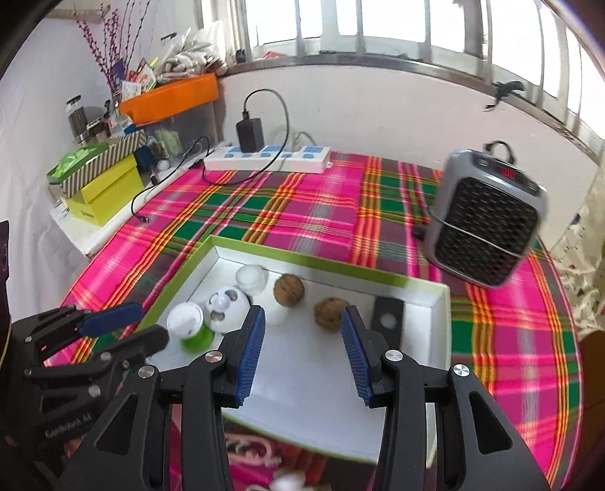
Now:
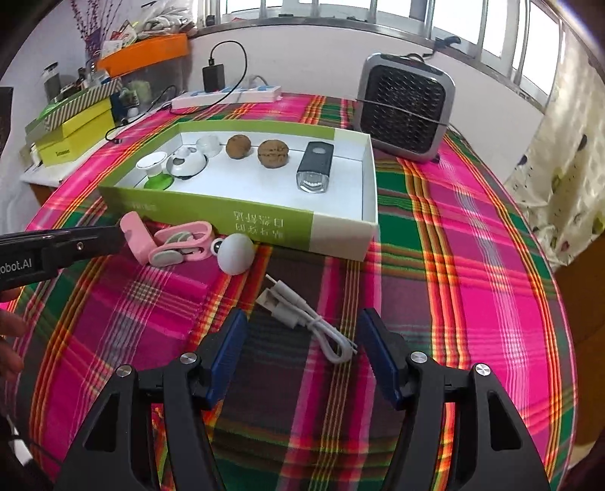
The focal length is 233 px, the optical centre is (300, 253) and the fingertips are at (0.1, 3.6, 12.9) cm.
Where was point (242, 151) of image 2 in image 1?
[294, 301]
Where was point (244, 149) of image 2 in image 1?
[296, 298]
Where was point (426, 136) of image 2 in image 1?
[505, 269]
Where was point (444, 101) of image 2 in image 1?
[534, 226]
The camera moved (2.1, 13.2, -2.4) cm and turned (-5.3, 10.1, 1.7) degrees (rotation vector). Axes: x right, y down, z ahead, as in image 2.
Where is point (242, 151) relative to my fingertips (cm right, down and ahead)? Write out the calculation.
In image 1: (294, 301)
Lens distortion: too large to triangulate
Depth ≈ 22.3 cm
Right of the camera ≈ -6.1 cm
Down from the camera ≈ -10.7 cm
Offset = (right, down, depth) - fingertips = (-6.1, -10.7, 22.3) - (0.1, 3.6, 12.9) = (-6.2, -14.3, 9.4) cm
Would closing now pinch that exact spot? no
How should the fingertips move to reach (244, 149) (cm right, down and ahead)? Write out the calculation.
In image 1: (296, 298)
Lens distortion: too large to triangulate
Depth ≈ 22.2 cm
Right of the camera ≈ -5.9 cm
Down from the camera ≈ -10.9 cm
Offset = (right, down, depth) - fingertips = (-5.9, -10.9, 22.2) - (0.1, 3.6, 12.9) = (-6.0, -14.5, 9.3) cm
Would closing now pinch that exact spot? no
